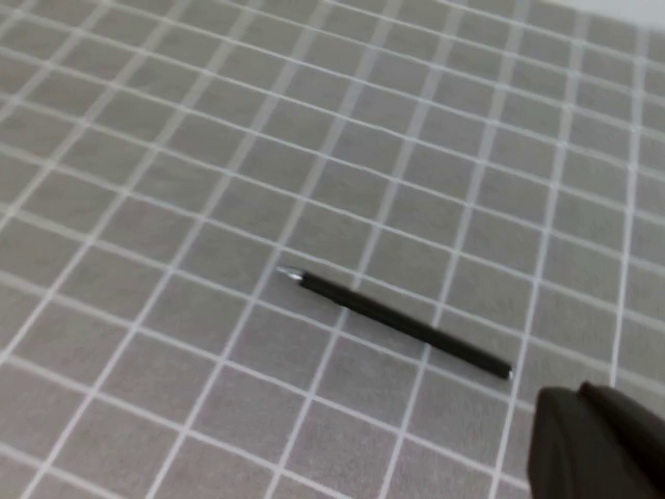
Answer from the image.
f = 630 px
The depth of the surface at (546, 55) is 58 centimetres.
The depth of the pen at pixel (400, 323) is 40 centimetres.
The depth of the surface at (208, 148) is 46 centimetres.
